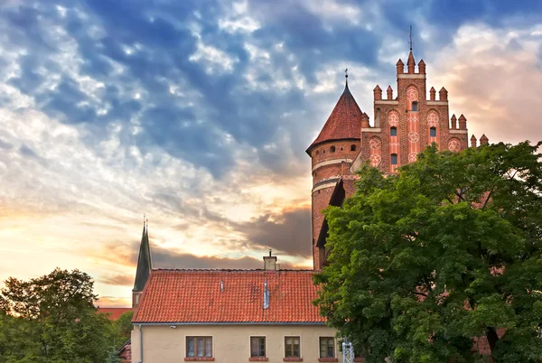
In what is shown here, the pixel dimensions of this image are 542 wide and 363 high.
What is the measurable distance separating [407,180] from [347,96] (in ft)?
115

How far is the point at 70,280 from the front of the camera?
3459 centimetres

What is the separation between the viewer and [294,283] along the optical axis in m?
36.5

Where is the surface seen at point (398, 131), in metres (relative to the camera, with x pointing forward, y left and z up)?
(38.41, -7.67, 3.01)

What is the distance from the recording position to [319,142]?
55.6 meters

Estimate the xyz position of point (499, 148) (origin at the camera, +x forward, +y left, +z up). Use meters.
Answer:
(24.25, -8.64, 1.25)

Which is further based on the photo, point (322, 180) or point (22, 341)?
point (322, 180)

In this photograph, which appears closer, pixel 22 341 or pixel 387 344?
pixel 387 344

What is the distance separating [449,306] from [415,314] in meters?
1.18

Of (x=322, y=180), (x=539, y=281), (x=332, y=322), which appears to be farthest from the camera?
(x=322, y=180)

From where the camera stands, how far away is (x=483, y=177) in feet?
78.6

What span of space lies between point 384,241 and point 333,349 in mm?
11972

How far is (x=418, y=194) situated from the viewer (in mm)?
23781

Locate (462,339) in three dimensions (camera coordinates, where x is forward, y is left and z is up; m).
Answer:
(23.47, -7.01, -5.81)

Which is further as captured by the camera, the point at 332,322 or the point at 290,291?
the point at 290,291

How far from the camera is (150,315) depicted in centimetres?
3388

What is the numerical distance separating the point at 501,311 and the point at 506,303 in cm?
114

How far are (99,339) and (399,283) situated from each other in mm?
17427

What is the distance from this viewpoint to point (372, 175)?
2722 centimetres

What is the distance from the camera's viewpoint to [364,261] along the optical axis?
2356 cm

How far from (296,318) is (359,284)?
10046 millimetres

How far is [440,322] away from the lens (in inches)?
864

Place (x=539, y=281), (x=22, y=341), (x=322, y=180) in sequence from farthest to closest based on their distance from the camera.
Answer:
(x=322, y=180)
(x=22, y=341)
(x=539, y=281)
